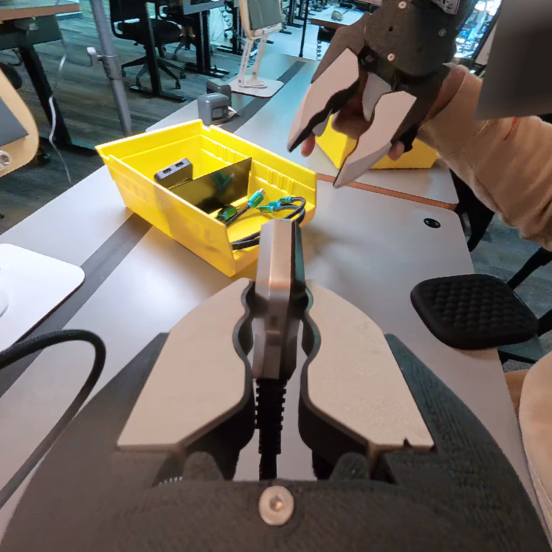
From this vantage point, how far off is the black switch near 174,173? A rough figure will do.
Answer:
Close to 17in.
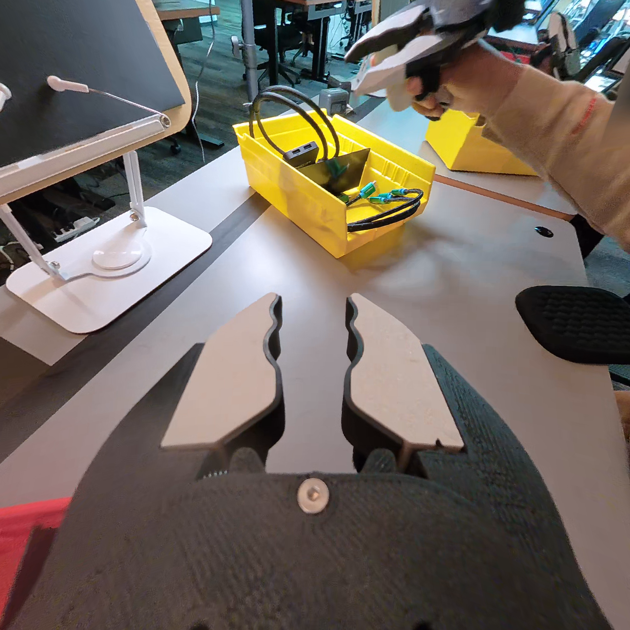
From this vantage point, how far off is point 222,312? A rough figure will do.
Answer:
Close to 14in.
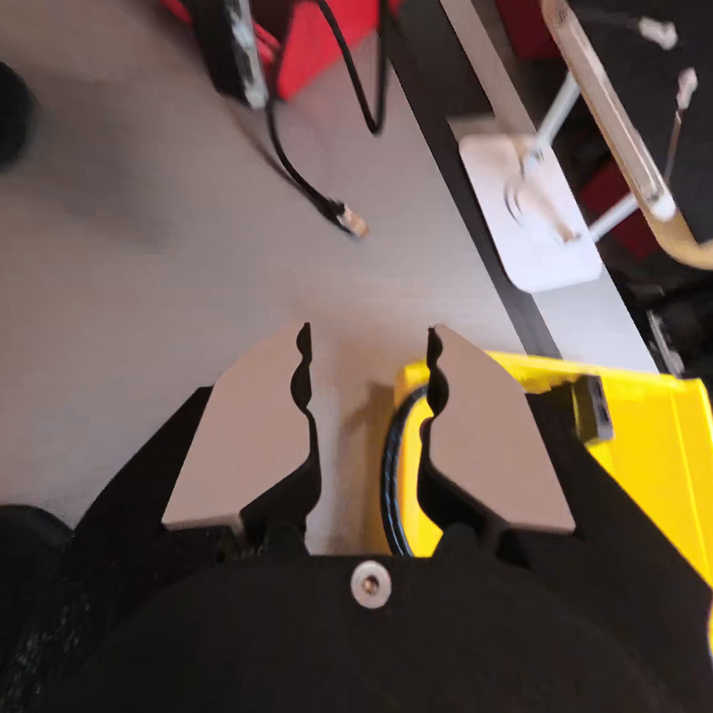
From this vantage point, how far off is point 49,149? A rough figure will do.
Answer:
Close to 13in.
